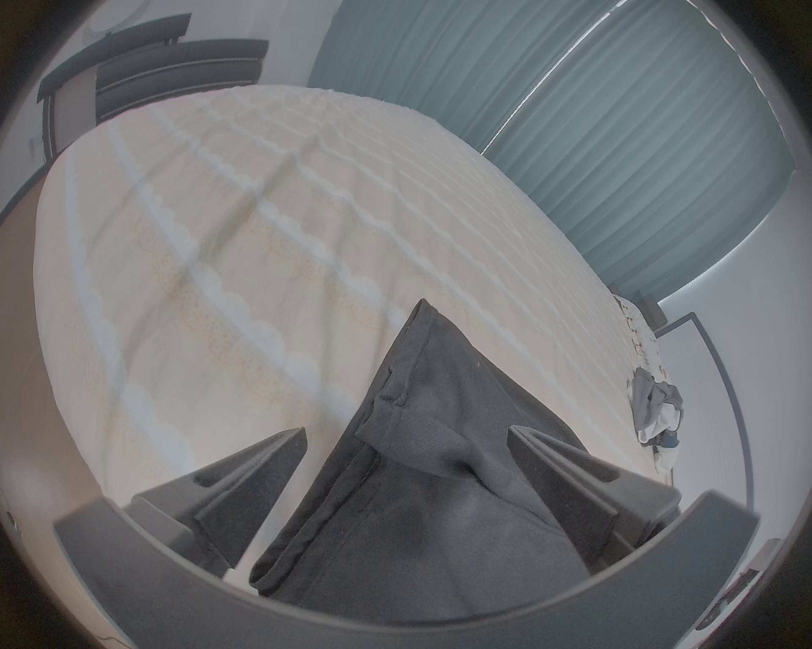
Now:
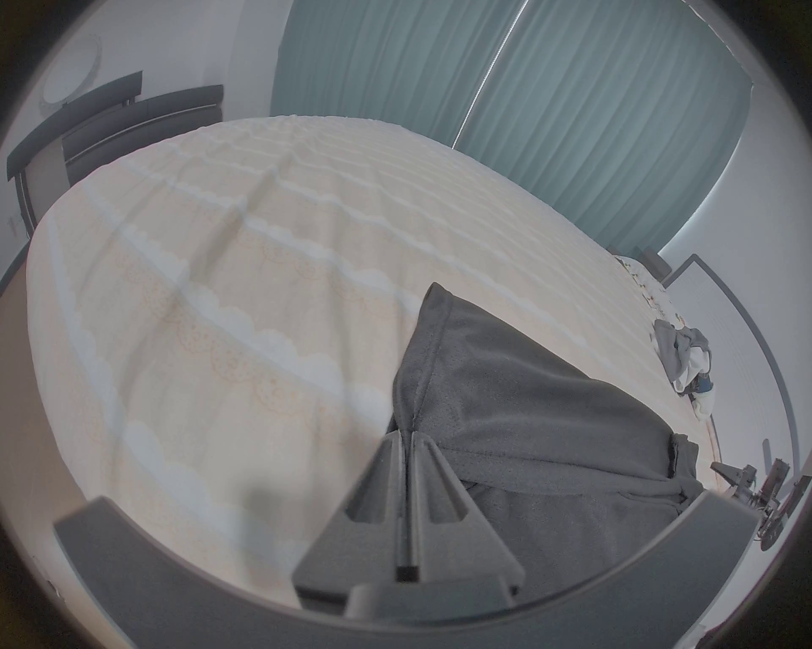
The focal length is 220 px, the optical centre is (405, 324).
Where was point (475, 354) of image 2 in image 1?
[442, 375]
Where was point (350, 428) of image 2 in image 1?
[319, 421]
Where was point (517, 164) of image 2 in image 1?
[541, 184]
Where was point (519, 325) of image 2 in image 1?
[493, 354]
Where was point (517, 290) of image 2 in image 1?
[501, 319]
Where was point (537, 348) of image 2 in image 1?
[503, 379]
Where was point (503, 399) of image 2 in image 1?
[457, 419]
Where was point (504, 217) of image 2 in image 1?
[511, 240]
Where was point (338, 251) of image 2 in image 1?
[340, 253]
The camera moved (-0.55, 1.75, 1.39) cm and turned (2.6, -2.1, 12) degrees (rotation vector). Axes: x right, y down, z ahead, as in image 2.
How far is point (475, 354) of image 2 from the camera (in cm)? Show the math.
Match in image 1: (442, 375)
Lens distortion: small
Without the rotation = (442, 375) rotated by (-2.6, 2.1, -12) degrees = (462, 376)
Shift in y = 376 − 354 = 22 px
Pixels from centre = 376 − 324 = 52 px
Depth = (focal length × move down − pixels from centre × move ahead) ÷ shift = (220 × 1.75 − 52 × 1.39) ÷ 22 = (385 − 72.28) ÷ 22 = 312.72 ÷ 22 = 14.2 cm
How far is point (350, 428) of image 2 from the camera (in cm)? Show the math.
Match in image 1: (319, 421)
Lens distortion: too large to triangulate
Estimated depth ≈ 9.2 cm
